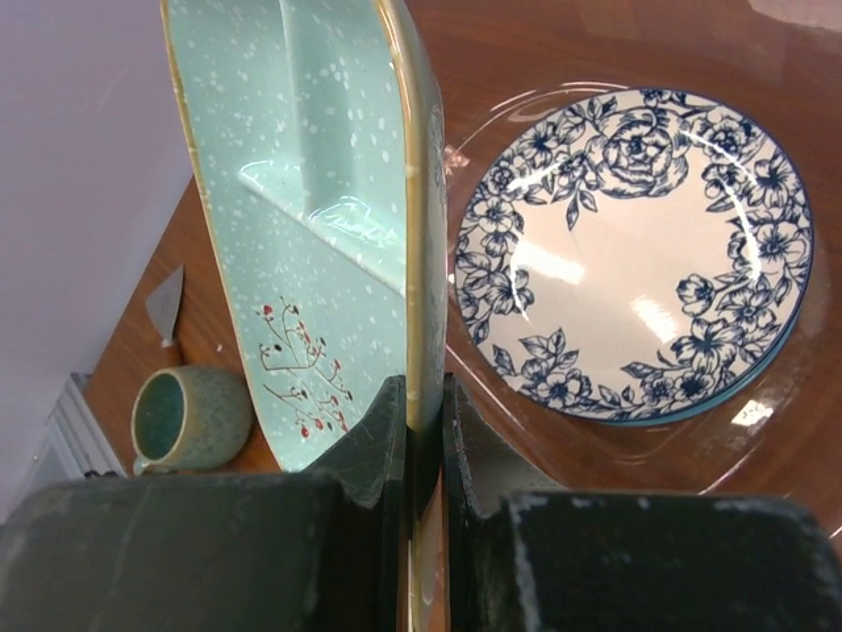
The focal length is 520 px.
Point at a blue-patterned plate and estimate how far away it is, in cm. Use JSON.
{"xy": [636, 244], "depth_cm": 33.4}
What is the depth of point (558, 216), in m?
0.36
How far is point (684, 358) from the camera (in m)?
0.31
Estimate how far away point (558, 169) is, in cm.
36.6
